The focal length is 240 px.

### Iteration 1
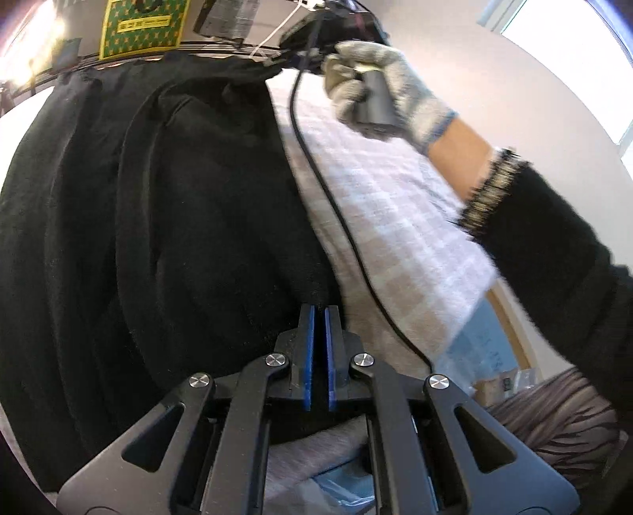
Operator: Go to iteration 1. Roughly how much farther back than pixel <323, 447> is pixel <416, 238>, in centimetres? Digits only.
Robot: 15

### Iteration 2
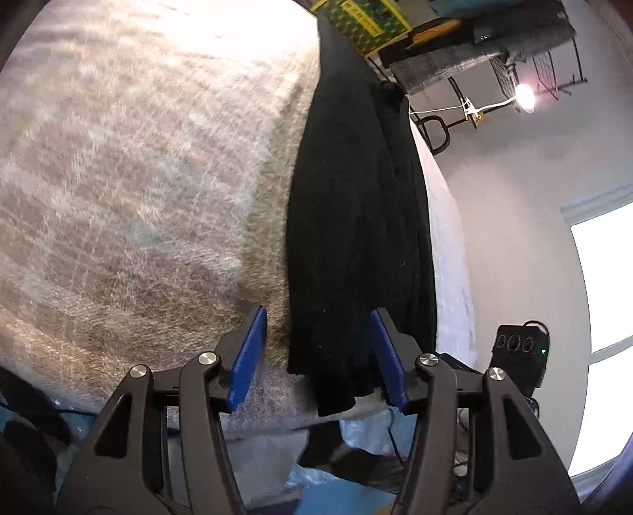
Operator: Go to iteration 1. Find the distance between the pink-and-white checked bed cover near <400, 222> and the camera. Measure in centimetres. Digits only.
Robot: 27
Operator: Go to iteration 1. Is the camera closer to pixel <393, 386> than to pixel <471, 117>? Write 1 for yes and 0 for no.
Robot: 1
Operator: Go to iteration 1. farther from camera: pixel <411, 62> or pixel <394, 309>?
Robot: pixel <411, 62>
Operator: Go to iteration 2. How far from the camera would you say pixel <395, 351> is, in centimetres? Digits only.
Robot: 9
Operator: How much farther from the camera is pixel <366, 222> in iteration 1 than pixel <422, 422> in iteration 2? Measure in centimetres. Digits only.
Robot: 19
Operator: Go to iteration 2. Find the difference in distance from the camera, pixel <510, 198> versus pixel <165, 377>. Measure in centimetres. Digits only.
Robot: 99
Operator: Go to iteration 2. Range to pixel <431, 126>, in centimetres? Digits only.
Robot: 126
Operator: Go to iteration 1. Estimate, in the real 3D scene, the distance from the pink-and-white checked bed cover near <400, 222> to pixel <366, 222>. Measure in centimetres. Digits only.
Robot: 5
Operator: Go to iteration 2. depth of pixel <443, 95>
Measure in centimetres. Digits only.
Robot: 117
